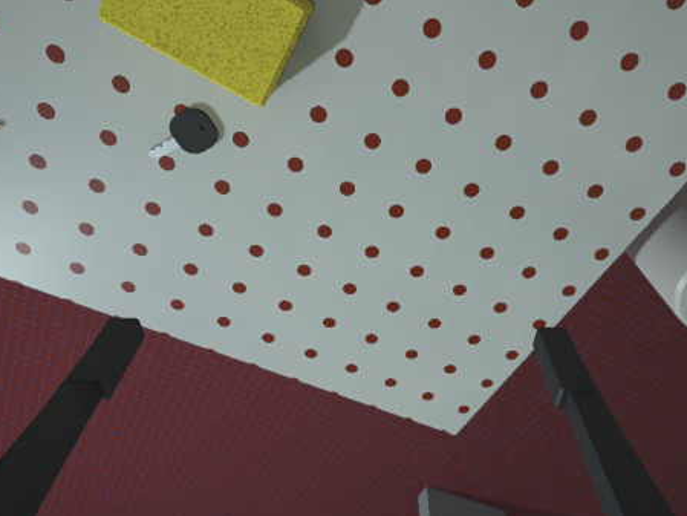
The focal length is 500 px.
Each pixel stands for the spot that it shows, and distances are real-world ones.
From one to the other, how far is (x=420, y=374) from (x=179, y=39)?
31.9cm

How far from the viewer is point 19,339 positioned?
1374 millimetres

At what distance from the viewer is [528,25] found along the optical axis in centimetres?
27.9

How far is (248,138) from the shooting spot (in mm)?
329

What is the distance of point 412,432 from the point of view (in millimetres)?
1501

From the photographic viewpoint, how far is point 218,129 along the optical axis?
12.88 inches

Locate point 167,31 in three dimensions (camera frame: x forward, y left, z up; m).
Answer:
(0.265, 0.092, 0.119)

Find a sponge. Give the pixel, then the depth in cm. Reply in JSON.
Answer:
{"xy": [202, 2], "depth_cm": 25.6}

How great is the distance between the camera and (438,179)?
1.102 feet

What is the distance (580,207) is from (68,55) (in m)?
0.35

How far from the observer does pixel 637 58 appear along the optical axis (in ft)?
0.93

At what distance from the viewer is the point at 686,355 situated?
4.185 feet

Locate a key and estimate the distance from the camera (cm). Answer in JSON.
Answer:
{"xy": [188, 133], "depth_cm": 32.7}

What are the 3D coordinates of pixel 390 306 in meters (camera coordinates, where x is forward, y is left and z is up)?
(0.399, -0.039, -0.039)
